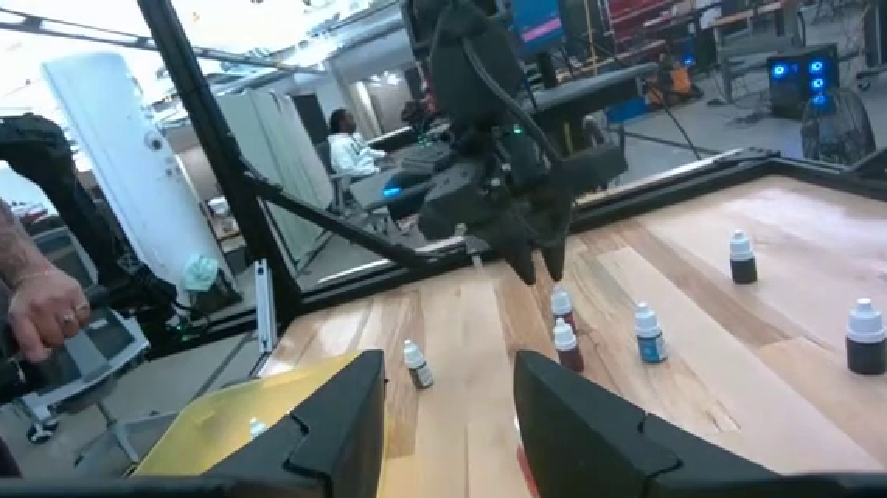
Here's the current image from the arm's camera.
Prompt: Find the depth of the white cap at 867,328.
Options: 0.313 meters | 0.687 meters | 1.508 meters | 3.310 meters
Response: 0.313 meters

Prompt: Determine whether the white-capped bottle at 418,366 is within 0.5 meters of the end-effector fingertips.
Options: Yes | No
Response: Yes

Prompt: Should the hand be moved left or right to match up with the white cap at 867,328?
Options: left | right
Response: right

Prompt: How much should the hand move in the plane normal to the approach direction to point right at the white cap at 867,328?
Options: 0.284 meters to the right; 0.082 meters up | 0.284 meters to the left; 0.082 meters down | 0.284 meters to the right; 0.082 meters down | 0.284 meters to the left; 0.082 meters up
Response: 0.284 meters to the right; 0.082 meters down

